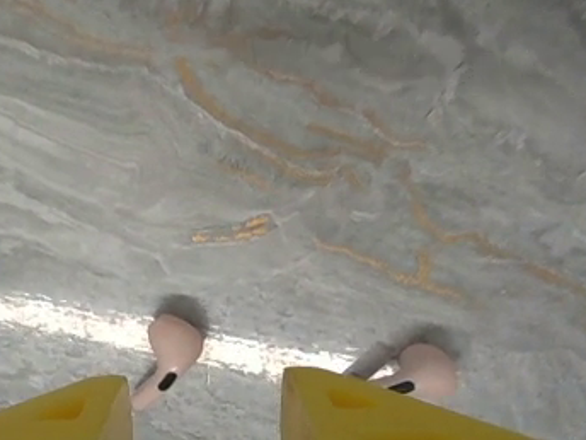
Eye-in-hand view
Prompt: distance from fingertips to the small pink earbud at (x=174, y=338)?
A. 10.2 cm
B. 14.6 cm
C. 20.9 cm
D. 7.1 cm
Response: A. 10.2 cm

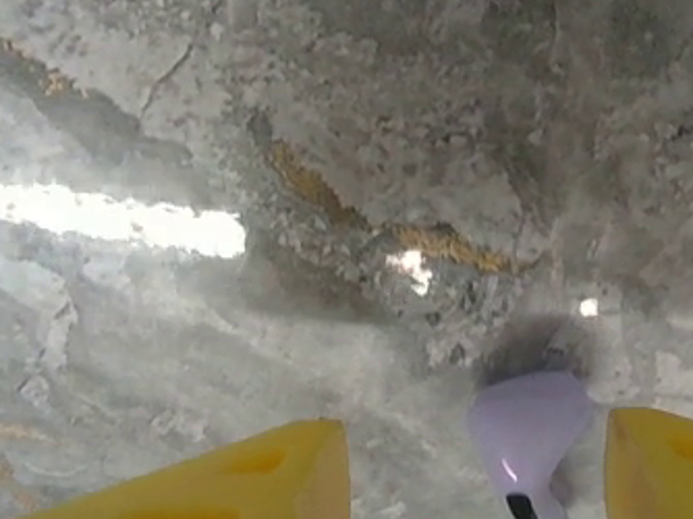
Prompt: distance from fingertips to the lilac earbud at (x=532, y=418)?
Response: 1.3 cm

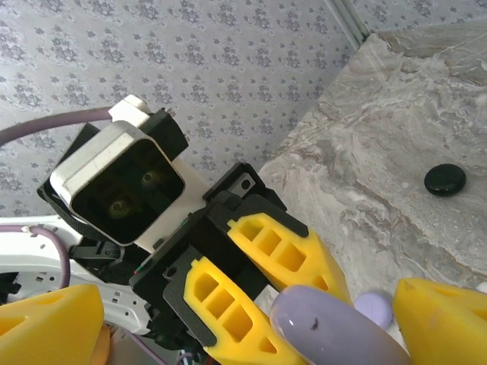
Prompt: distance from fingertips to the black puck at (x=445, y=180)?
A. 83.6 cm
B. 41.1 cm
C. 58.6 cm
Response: B. 41.1 cm

